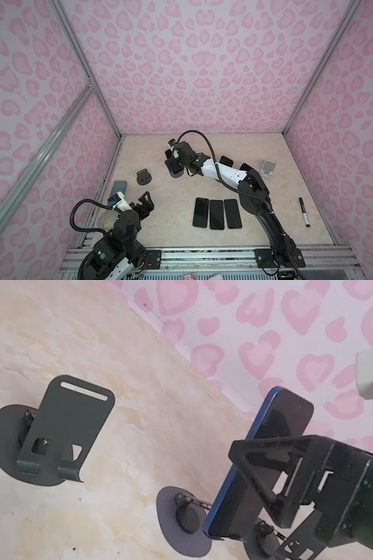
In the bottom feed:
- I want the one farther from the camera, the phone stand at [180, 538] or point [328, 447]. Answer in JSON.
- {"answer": "phone stand at [180, 538]"}
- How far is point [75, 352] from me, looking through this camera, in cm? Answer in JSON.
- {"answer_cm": 45}
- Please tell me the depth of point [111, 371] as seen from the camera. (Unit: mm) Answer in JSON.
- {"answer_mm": 479}
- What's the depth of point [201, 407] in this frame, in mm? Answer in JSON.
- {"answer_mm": 591}
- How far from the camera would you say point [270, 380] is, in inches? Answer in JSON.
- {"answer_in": 27}
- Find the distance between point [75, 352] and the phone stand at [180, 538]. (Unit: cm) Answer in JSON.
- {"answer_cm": 25}
